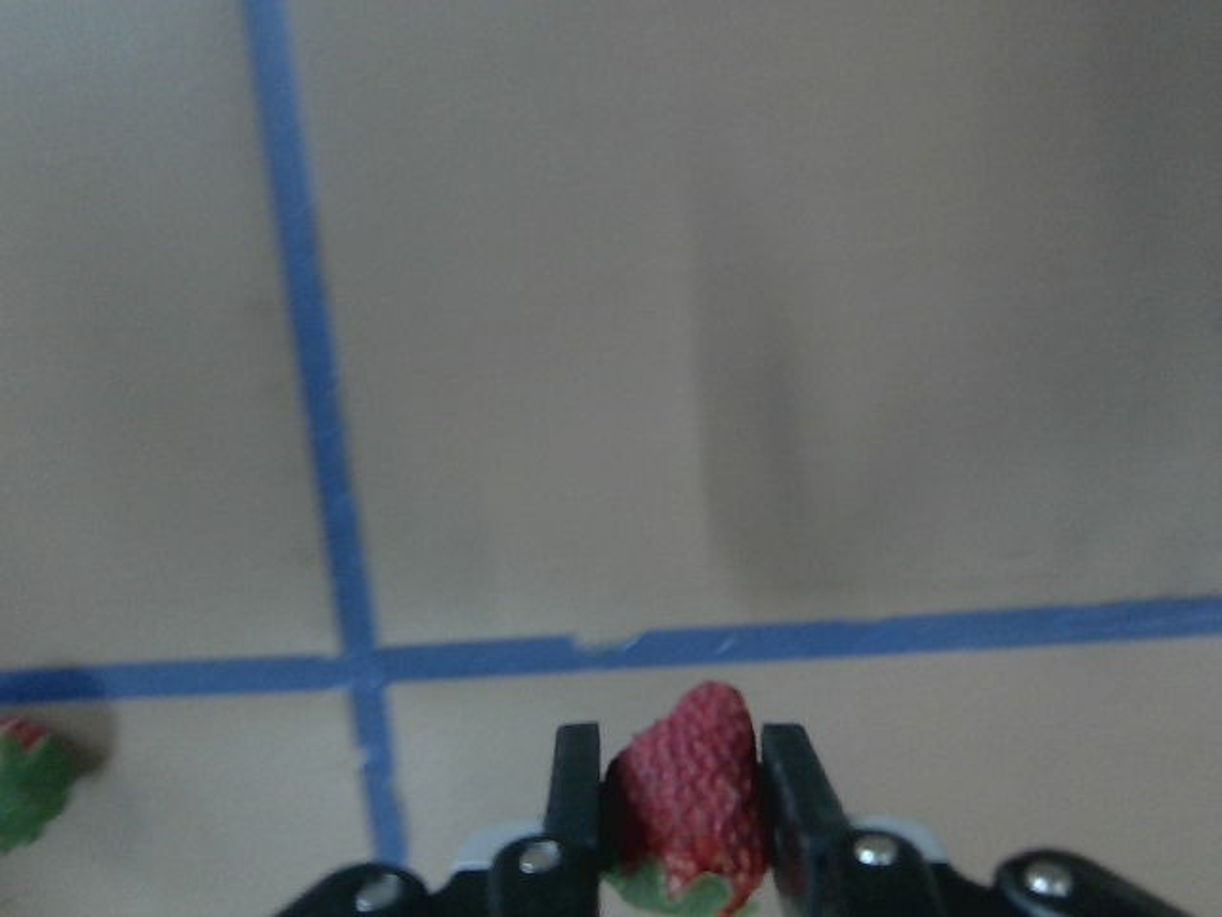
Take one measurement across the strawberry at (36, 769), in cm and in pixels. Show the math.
Real size ≈ 2.7 cm
Edge pixels: (36, 725), (36, 837)
Size in the image = 837 − 725 = 112 px
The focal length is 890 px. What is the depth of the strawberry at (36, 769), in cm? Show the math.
Depth = focal length × real size / size in the image = 890 × 2.7 / 112 = 21.5 cm
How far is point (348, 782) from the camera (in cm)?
22.7
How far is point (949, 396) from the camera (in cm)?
20.3
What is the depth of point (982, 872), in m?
0.22
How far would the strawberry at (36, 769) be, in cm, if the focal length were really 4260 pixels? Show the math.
Depth = focal length × real size / size in the image = 4260 × 2.7 / 112 = 102.7 cm
